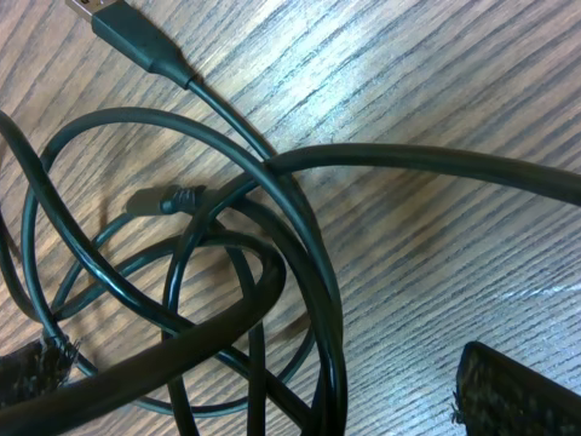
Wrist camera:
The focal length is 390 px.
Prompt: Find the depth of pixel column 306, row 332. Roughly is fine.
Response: Roughly 0.15 m.

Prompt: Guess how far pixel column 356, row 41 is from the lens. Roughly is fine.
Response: Roughly 0.12 m.

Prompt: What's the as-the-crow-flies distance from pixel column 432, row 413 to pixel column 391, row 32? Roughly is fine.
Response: Roughly 0.13 m.

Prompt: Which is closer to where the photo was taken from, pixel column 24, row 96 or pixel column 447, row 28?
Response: Pixel column 447, row 28.

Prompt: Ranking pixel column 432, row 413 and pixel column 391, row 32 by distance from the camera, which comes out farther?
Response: Pixel column 432, row 413.

